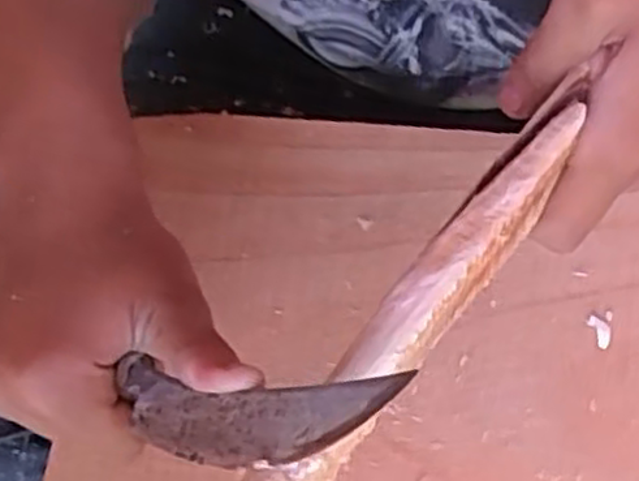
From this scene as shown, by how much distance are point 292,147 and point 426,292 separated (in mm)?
190

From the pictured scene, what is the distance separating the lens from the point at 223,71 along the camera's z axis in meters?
0.499

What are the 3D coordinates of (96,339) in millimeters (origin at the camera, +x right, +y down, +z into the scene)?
(-70, 32, 289)

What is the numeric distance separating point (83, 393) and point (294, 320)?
13.2 centimetres

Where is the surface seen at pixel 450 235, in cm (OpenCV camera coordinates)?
(3.9, -0.2, 26.1)

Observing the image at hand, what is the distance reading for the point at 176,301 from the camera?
0.971 feet

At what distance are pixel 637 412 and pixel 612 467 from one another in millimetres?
25

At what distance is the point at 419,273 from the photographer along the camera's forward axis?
0.849 ft

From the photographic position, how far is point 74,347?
28.6 cm

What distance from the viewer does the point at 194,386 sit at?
0.885ft

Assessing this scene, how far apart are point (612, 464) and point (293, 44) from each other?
0.919ft

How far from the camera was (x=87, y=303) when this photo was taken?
0.954 feet

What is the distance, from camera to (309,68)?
0.493 meters

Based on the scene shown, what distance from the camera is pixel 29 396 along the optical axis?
283 millimetres

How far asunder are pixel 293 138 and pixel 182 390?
183 millimetres

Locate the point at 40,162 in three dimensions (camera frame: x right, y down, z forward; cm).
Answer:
(-9.6, -2.7, 32.4)

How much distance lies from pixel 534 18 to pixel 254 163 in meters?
0.147

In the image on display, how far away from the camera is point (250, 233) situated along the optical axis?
0.420m
